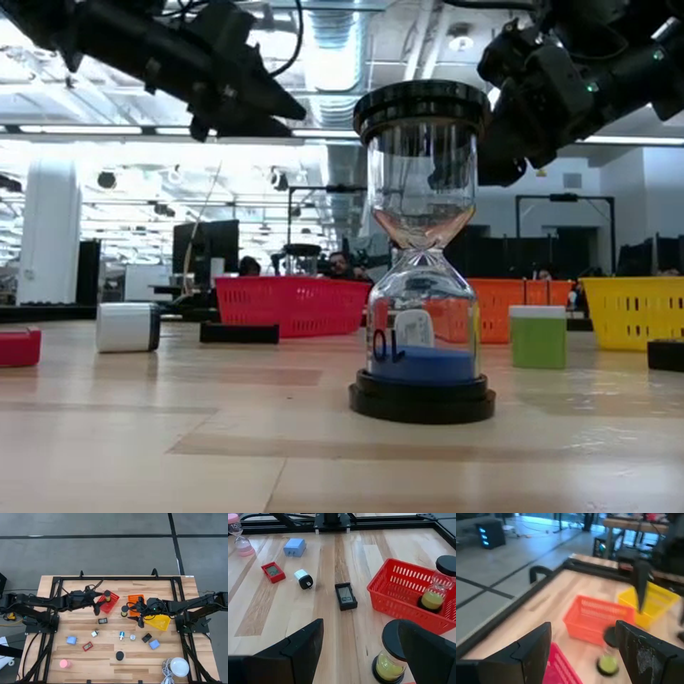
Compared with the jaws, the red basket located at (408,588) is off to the right.
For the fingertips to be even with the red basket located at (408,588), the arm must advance 9 inches.
